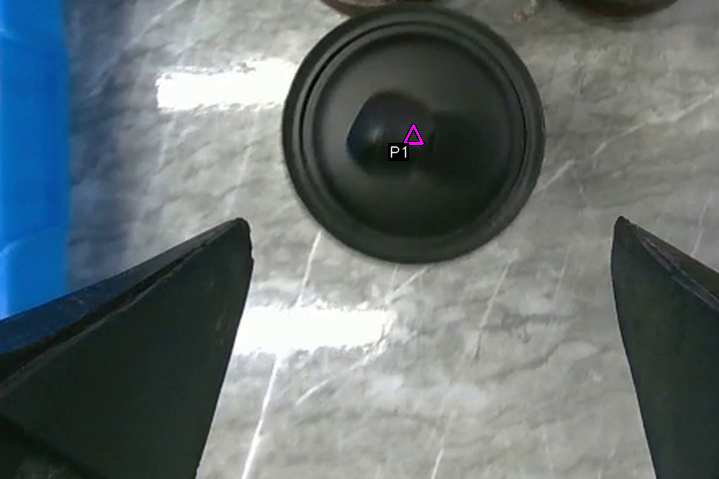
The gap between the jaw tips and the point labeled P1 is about 2in.
